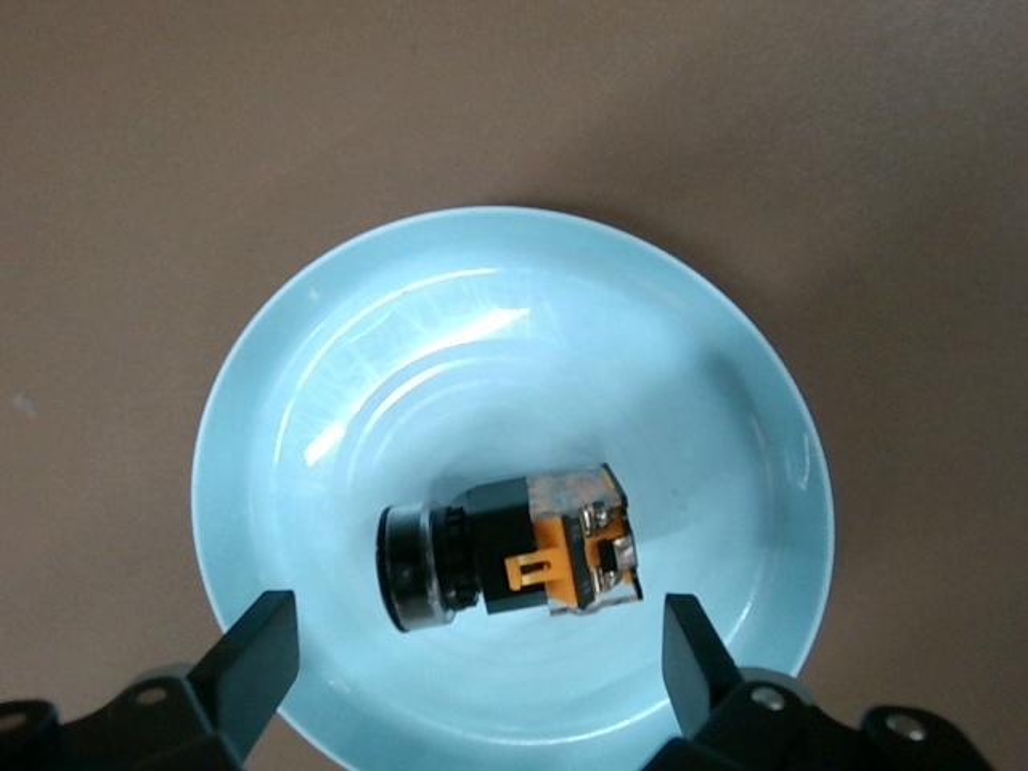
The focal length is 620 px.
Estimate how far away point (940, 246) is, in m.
0.167
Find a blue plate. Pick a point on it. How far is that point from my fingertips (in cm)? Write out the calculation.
Where the fingertips would meet: at (480, 627), depth ≈ 16.4 cm
Blue plate: at (458, 349), depth ≈ 18.3 cm
Ahead = object depth - fingertip depth = 18.3 - 16.4 = 1.9 cm
Right of the fingertips ≈ -0.7 cm
Down from the fingertips ≈ -7.5 cm
Total distance = sqrt(ahead^2 + right^2 + down^2) = sqrt(1.9^2 + (-0.7)^2 + (-7.5)^2) = 7.8 cm
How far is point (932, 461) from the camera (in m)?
0.177
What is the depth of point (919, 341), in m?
0.172
